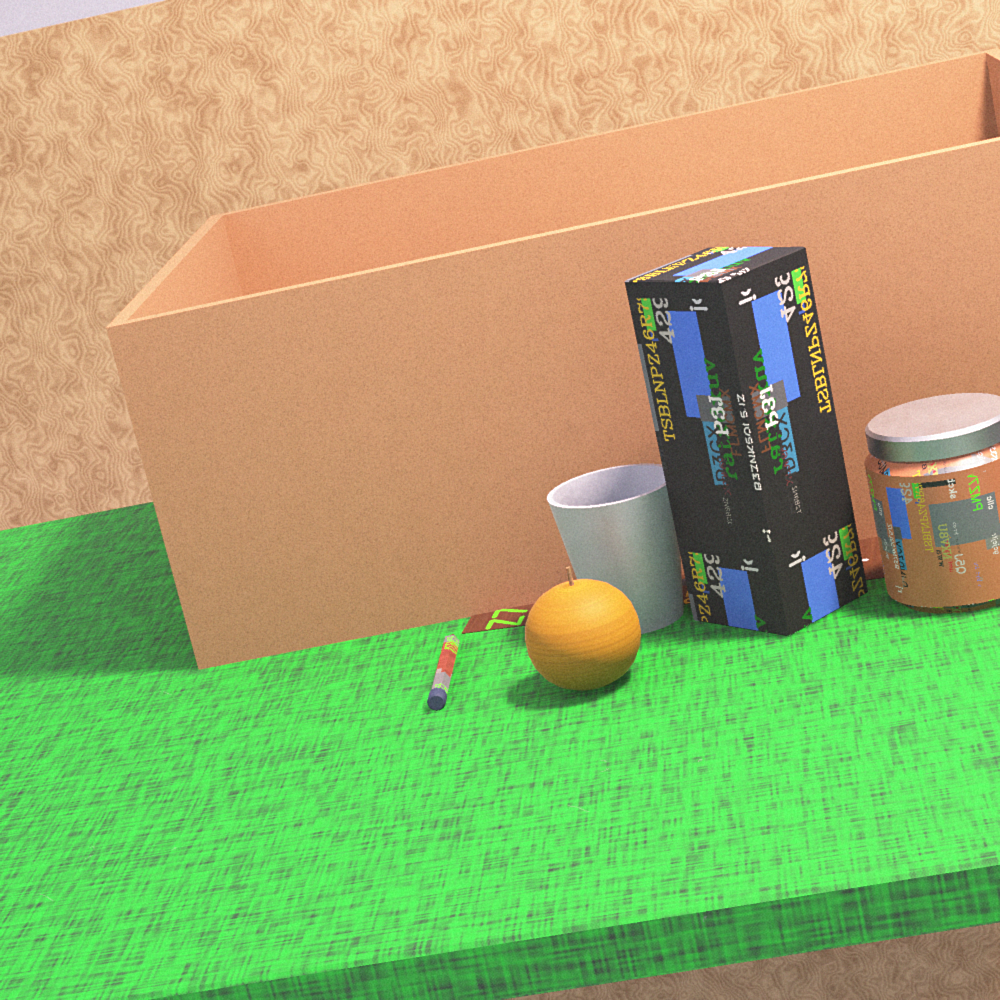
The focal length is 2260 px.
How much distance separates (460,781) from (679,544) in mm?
215

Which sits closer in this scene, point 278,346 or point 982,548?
point 982,548

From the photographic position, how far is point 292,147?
1.956 meters

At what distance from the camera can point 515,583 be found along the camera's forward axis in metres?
1.372

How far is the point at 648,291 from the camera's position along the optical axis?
1219 mm

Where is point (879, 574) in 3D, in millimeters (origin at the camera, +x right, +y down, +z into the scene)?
(217, 43, 1292)

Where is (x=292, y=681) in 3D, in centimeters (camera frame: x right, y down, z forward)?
(-12.3, 10.7, 133.7)

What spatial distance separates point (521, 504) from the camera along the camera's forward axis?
1358 millimetres

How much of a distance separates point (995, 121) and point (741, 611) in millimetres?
586

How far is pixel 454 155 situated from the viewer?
1.947 meters

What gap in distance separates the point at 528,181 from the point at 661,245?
1.309 ft

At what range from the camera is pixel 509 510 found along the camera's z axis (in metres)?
1.359

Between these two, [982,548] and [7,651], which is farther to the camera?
[7,651]

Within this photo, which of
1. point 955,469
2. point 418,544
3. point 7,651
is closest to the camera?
point 955,469

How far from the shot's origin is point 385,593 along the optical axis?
137.7cm

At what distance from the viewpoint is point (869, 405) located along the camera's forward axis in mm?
1333

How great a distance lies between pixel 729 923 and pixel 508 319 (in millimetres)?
477
